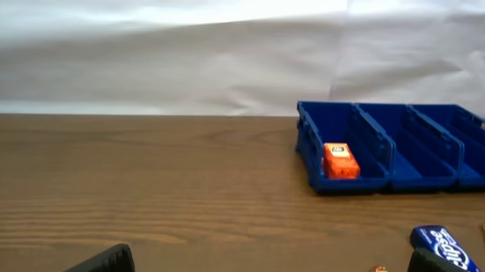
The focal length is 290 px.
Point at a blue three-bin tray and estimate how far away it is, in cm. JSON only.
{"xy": [426, 146], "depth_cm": 44.4}
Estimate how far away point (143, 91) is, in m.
0.579
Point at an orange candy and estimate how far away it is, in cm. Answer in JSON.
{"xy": [340, 165], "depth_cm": 39.0}
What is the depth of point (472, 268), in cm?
28.0
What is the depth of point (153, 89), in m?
0.579
